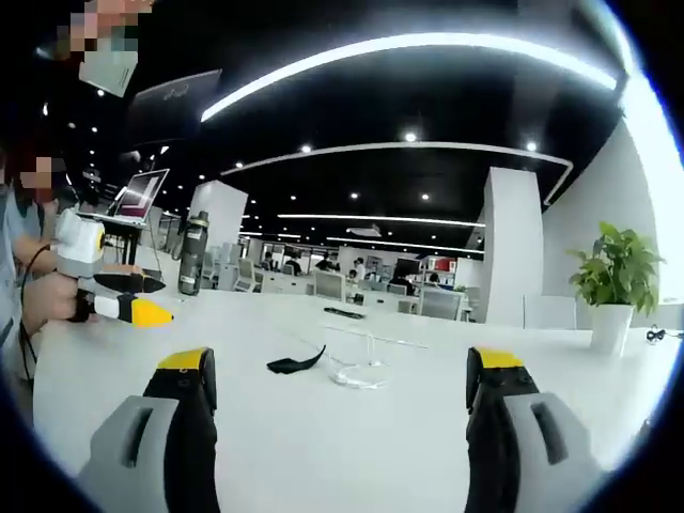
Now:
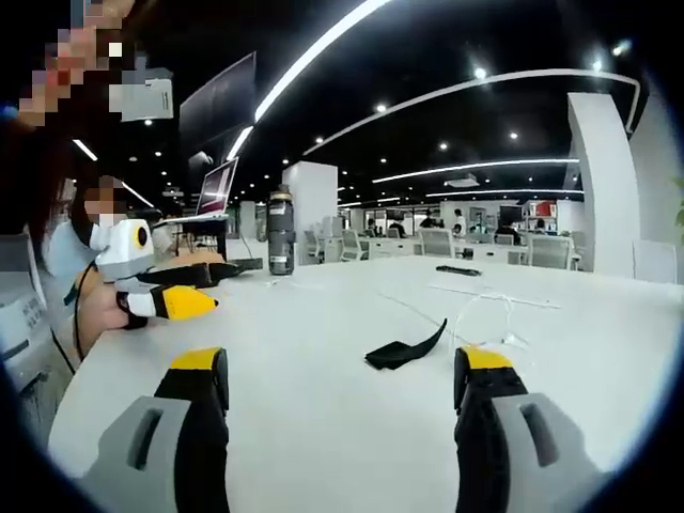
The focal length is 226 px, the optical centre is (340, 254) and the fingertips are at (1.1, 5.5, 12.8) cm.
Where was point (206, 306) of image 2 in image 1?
[164, 318]
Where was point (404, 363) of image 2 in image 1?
[295, 371]
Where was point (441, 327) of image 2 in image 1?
[321, 351]
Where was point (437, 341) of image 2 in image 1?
[317, 360]
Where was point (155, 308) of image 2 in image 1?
[119, 312]
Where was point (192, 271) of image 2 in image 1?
[127, 280]
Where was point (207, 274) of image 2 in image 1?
[142, 286]
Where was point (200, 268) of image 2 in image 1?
[135, 279]
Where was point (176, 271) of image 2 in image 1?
[117, 277]
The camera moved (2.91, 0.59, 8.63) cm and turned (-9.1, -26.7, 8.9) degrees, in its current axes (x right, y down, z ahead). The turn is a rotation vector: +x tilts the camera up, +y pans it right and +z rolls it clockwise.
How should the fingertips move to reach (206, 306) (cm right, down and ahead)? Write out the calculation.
Same point in image 1: (164, 318)
Lens distortion: too large to triangulate
Estimated depth: about 15.9 cm
Right of the camera: about -10.9 cm
Down from the camera: about 4.3 cm
From the fingertips = (right, down, depth) - fingertips = (-10.9, 4.3, 15.9) - (1.1, 5.5, 12.8) = (-12.0, -1.2, 3.1) cm
Between the fingers? no
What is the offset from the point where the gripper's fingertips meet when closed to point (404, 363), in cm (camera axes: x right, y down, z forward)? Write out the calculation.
Same point in image 1: (295, 371)
Lens distortion: too large to triangulate
Estimated depth: about 17.4 cm
Right of the camera: about 5.6 cm
Down from the camera: about 9.5 cm
From the fingertips = (right, down, depth) - fingertips = (5.6, 9.5, 17.4) - (1.1, 5.5, 12.8) = (4.5, 4.0, 4.6) cm
Between the fingers? no
